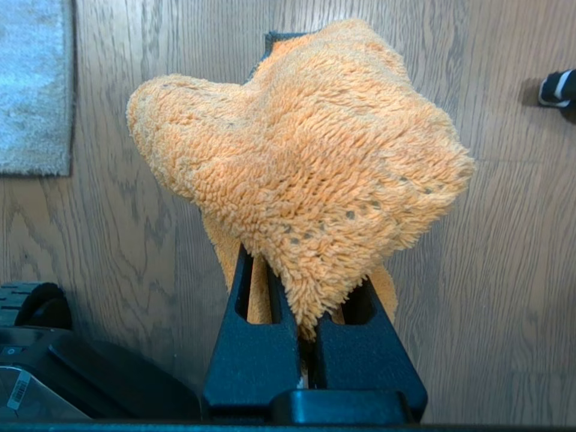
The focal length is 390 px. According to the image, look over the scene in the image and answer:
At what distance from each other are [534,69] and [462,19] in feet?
0.399

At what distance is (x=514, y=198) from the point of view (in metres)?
0.571

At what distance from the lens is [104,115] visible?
51.7 centimetres

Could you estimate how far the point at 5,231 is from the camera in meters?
0.536

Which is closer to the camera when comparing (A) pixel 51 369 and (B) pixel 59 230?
(A) pixel 51 369

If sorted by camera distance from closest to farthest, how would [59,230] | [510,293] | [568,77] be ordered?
[568,77]
[59,230]
[510,293]

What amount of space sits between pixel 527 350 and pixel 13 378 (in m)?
0.676

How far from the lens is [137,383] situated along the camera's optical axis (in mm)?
450

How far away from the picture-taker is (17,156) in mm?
493

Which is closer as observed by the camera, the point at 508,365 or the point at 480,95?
the point at 480,95

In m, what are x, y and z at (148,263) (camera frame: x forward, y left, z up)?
(0.556, 0.211, -0.071)

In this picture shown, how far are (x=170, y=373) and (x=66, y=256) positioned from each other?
24.1 cm

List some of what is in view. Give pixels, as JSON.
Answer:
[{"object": "cloth", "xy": [307, 174]}]

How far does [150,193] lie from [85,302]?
0.200m

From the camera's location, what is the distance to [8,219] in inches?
20.98

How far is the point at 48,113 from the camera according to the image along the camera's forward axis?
498 millimetres

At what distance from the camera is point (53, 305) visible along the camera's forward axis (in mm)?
504

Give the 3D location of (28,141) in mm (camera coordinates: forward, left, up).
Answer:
(494, 357, 103)
